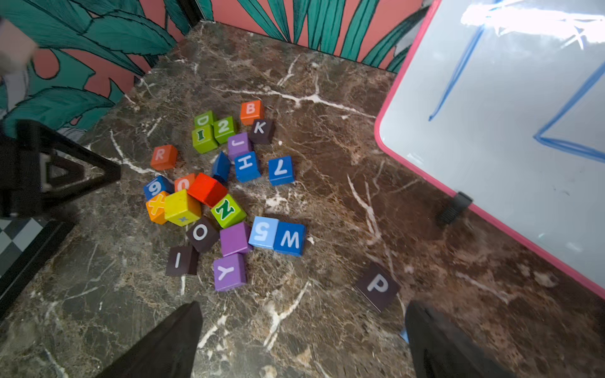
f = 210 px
Operator: Say whether I should move up or down, in my camera's view, to point at the whiteboard located at (507,131).
Robot: up
Operator: How far away does the whiteboard located at (507,131) sit from the point where this was shot? [cm] Number only.
Robot: 16.4
Operator: Test item: indicate whether the whiteboard located at (507,131) is located left or right of the gripper.
Robot: right
